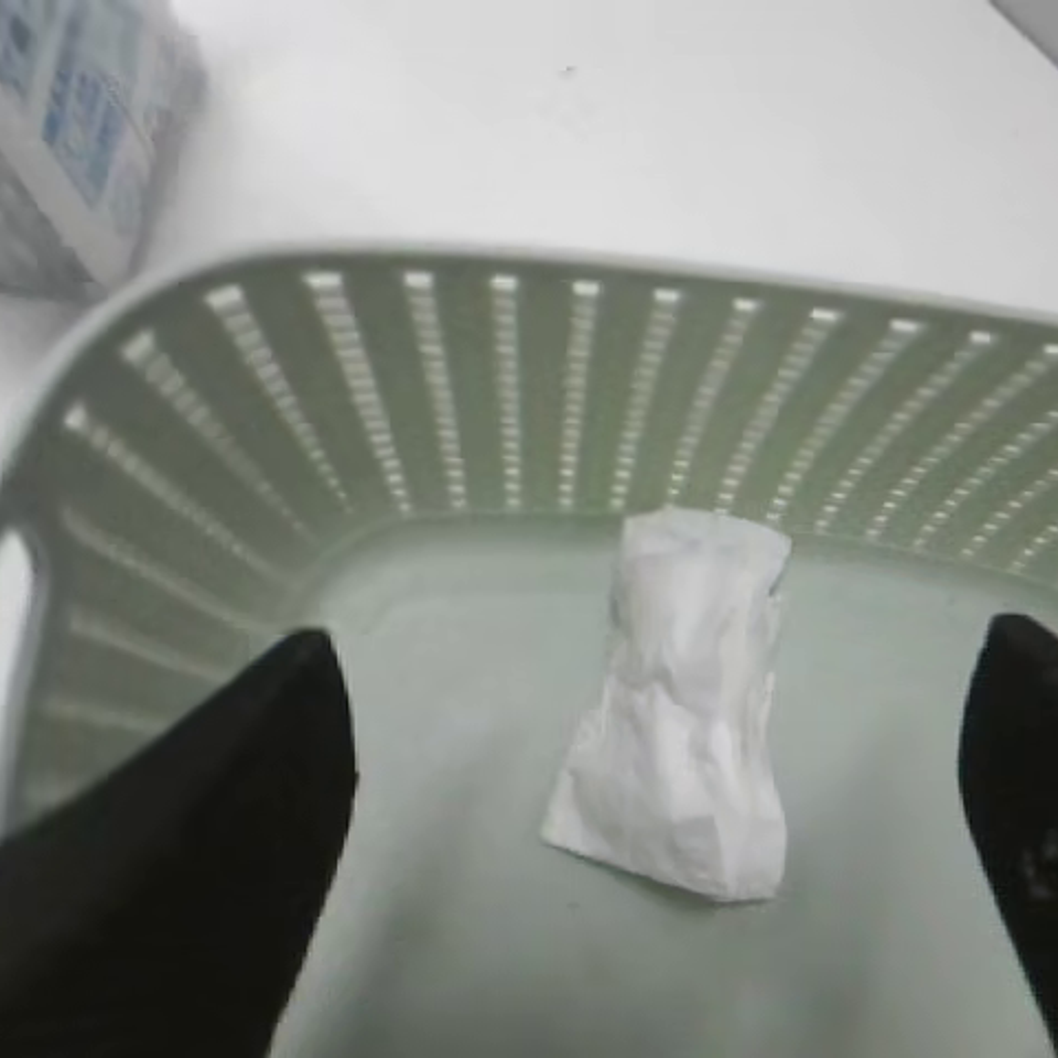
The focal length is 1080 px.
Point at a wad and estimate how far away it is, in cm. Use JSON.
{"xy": [653, 660], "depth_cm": 19.5}
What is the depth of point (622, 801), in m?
0.192
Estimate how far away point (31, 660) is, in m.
0.132
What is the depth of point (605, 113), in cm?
25.3
